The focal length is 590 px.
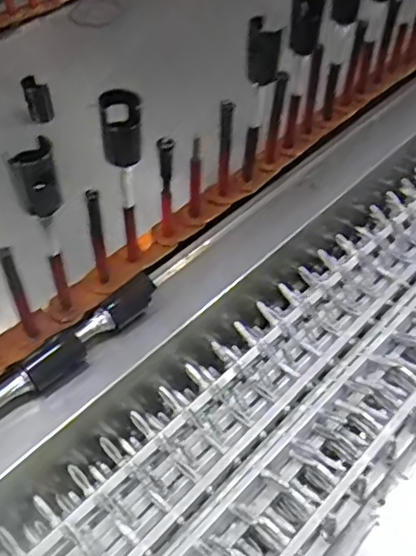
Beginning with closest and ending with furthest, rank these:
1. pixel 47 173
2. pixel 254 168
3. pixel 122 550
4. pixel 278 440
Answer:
1. pixel 47 173
2. pixel 122 550
3. pixel 278 440
4. pixel 254 168

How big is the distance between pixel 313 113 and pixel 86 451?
0.579 meters

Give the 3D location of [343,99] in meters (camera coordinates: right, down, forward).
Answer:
(0.214, -0.281, 0.935)

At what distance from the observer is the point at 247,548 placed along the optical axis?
0.633 metres

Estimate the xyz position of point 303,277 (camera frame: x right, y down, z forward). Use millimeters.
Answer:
(142, -1, 876)

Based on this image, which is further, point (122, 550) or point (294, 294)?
point (294, 294)

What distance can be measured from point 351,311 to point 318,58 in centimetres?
35.0

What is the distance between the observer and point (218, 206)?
82.1cm

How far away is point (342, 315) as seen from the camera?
2.670 feet

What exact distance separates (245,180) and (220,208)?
0.182ft

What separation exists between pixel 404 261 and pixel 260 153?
0.891 ft

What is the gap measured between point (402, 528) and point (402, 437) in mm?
416

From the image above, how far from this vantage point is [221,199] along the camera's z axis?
32.38 inches

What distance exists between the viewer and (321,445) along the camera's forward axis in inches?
27.68

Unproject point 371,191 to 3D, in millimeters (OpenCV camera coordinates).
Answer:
(272, -144, 984)

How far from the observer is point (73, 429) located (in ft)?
2.279

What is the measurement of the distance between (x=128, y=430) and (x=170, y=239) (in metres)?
0.244

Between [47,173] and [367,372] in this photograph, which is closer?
[47,173]

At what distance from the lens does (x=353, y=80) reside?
3.057 ft

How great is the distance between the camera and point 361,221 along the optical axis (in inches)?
37.59

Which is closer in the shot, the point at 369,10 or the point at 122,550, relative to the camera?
the point at 122,550

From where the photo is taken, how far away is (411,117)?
1.003m

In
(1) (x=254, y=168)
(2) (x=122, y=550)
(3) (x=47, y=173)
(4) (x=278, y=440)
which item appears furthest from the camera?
(1) (x=254, y=168)
